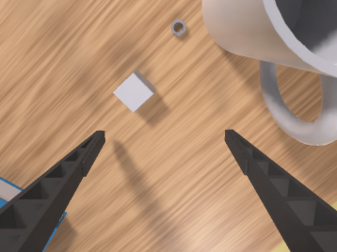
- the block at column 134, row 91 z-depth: 0.158 meters.
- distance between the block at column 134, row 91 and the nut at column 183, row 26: 0.055 meters.
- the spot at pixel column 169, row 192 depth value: 0.207 meters.
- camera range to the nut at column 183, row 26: 0.157 meters.
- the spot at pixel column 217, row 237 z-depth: 0.221 meters.
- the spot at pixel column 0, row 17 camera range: 0.160 meters.
